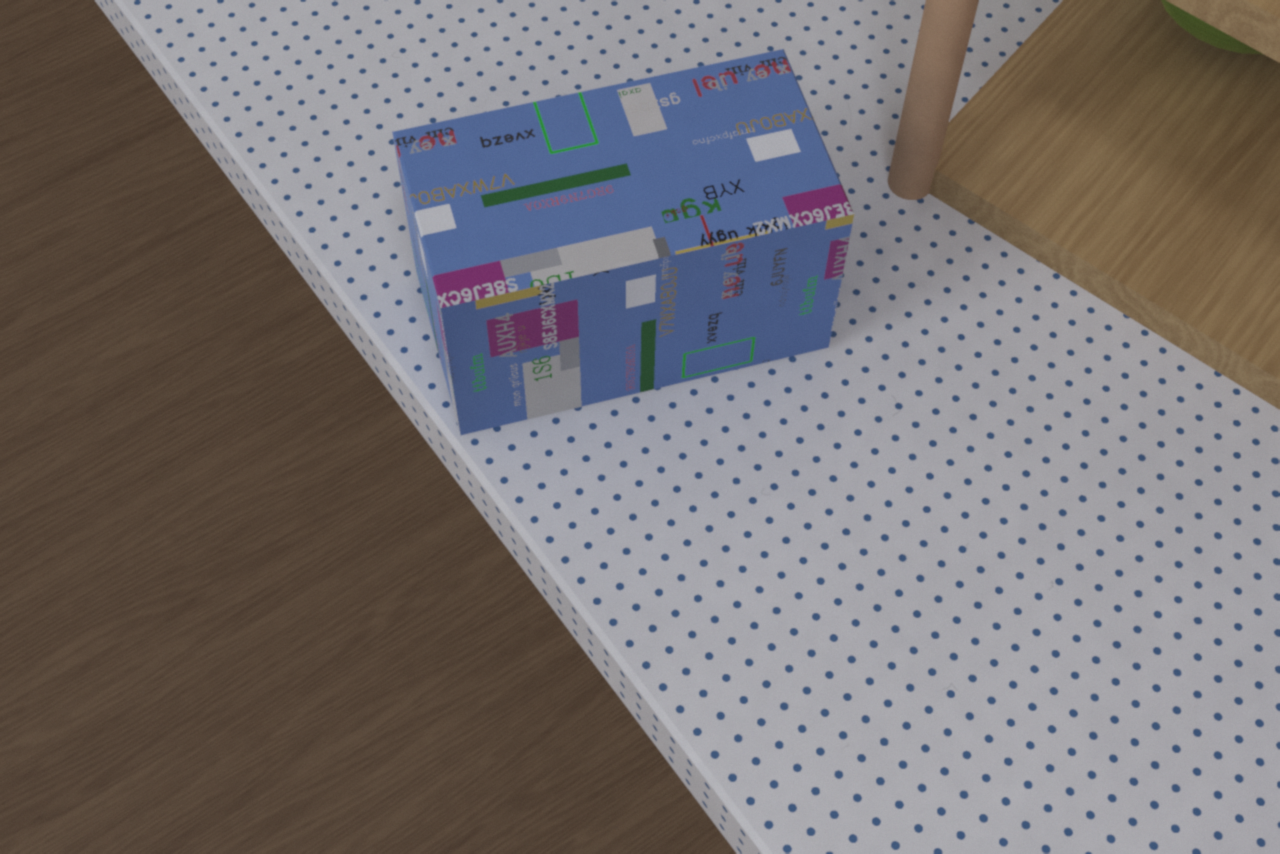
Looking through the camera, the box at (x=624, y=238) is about five hundred twelve millimetres away.
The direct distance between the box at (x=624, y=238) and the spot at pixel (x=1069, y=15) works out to two hundred twenty-six millimetres.
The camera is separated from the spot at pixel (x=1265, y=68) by six hundred twenty-eight millimetres.
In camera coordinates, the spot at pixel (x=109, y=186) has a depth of one thousand seven hundred seventy-three millimetres.
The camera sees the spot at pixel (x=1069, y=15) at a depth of six hundred thirty-nine millimetres.
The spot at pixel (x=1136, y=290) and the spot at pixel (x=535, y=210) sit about two hundred five millimetres from each other.
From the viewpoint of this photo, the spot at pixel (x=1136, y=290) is five hundred seventy-nine millimetres away.
